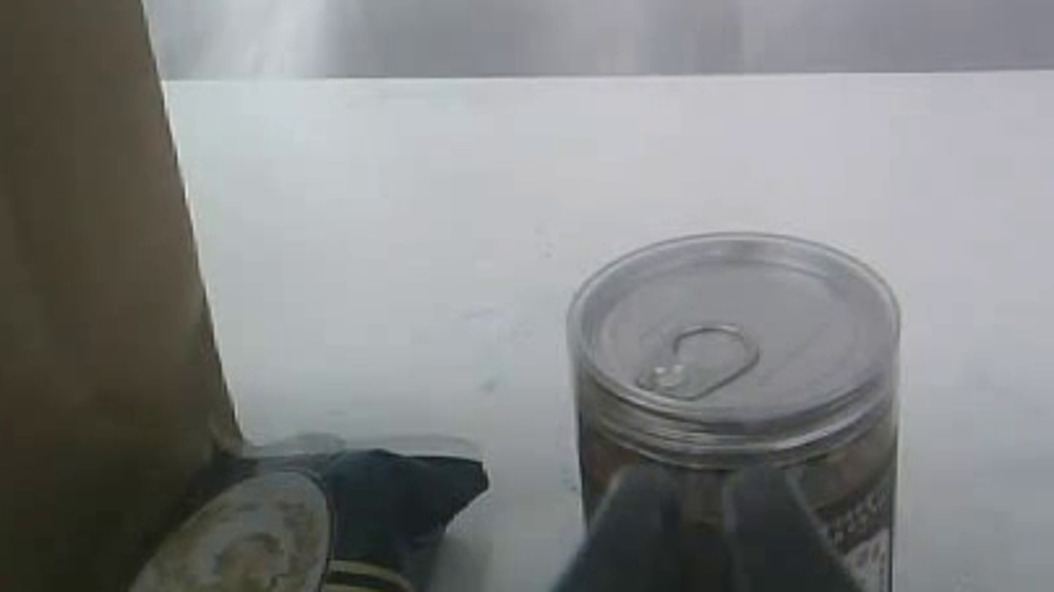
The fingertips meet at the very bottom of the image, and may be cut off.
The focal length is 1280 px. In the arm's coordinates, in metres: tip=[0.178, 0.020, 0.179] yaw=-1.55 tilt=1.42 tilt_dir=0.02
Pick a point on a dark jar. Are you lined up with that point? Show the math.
Dark jar: pixel (747, 384)
Spot straight below the gripper: below the picture
Error right in the picture ≈ 0.014 m
Error up in the picture ≈ 0.135 m
Picture right, in the arm's axes = (cos(yaw), sin(yaw)) = (cos(-1.55), sin(-1.55)) = (0.021, -1.000)
Picture up, in the arm's axes = (-sin(yaw), cos(yaw)) = (1.000, 0.021)
Move = error right × picture right + error up × picture up = 0.014 × (0.021, -1.000) + 0.135 × (1.000, 0.021) = (0.135, -0.011) m
Goal = tip + move = (0.178, 0.020) + (0.135, -0.011) = (0.313, 0.009) m
Length of the move = √(0.135² + (-0.011)²) = 0.135 m
Lined up (within 0.02 m)? 0.135 ≥ 0.02, so no
